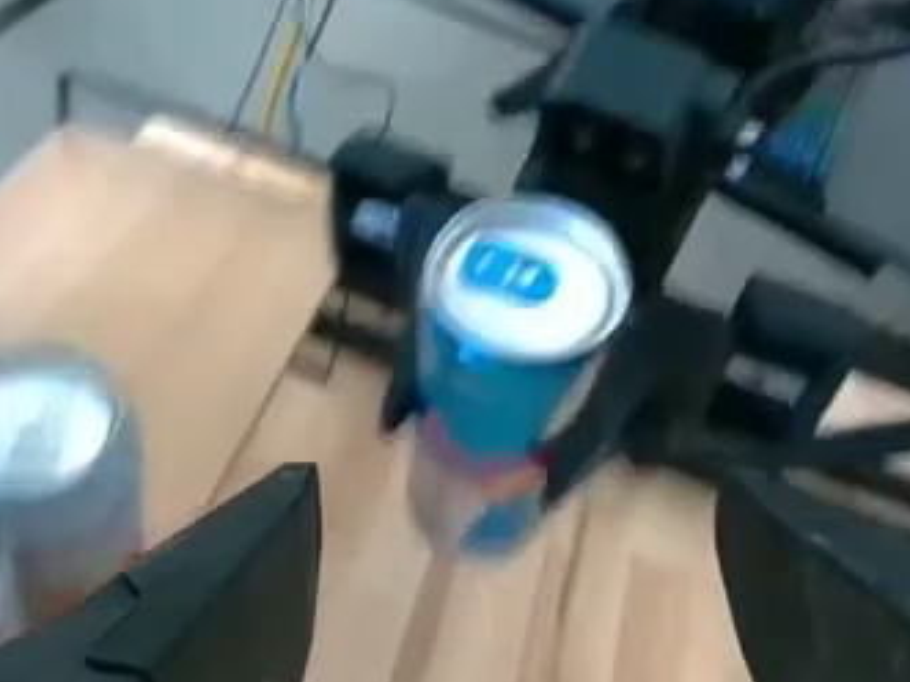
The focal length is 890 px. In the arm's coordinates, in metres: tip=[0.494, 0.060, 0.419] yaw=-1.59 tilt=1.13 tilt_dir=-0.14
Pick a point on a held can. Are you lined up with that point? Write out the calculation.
Held can: at (507, 325)
Going straight down, the gripper lands: below the picture
Offset right in the picture ~ 0.019 m
Offset up in the picture ~ 0.093 m
Picture right, in the arm's axes = (cos(yaw), sin(yaw)) = (cos(-1.59), sin(-1.59)) = (-0.019, -1.000)
Picture up, in the arm's axes = (-sin(yaw), cos(yaw)) = (1.000, -0.019)
Move = offset right * picture right + offset up * picture up = 0.019 * (-0.019, -1.000) + 0.093 * (1.000, -0.019) = (0.093, -0.021) m
Goal = tip + move = (0.494, 0.060) + (0.093, -0.021) = (0.587, 0.039) m
Length of the move = sqrt(0.093**2 + (-0.021)**2) = 0.095 m
Lined up (within 0.02 m)? 0.095 >= 0.02, so no
